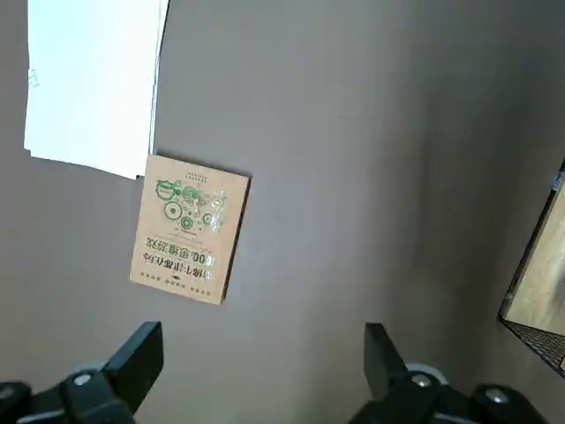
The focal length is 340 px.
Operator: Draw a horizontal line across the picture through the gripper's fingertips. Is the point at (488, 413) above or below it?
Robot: Below.
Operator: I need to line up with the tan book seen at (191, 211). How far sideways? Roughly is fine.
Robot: Left by 15 cm.
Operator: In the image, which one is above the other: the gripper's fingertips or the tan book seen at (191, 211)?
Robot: The tan book seen at (191, 211).
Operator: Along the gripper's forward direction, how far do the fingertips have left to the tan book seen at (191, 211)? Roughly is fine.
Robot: 42 cm.
